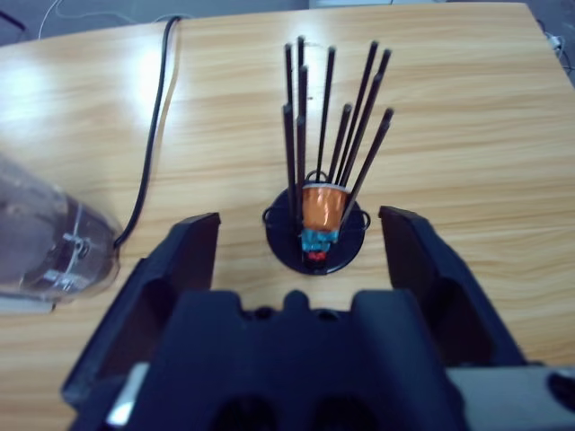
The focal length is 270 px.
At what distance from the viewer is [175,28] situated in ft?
1.33

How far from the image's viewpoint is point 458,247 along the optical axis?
297 millimetres

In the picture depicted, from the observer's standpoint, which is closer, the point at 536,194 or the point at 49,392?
the point at 49,392

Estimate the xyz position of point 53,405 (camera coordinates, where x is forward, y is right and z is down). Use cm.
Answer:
(24.7, -23.4, 17.2)

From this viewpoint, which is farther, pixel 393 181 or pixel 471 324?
pixel 393 181

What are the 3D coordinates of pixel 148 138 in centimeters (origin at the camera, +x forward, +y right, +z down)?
(34.3, -18.8, -11.5)

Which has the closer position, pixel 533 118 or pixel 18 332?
pixel 18 332

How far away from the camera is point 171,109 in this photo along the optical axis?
0.36 meters

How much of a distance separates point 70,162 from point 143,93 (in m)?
0.13

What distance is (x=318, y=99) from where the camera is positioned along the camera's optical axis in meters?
0.36

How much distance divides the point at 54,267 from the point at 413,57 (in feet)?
1.61

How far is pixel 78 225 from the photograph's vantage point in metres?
0.24

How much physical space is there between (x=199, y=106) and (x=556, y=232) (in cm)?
46.7

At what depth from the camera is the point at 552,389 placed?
0.04m

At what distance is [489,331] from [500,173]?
0.35 meters

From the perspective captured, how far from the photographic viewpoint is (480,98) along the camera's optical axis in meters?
0.36

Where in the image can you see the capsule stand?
(316, 237)

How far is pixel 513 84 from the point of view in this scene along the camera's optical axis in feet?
1.20
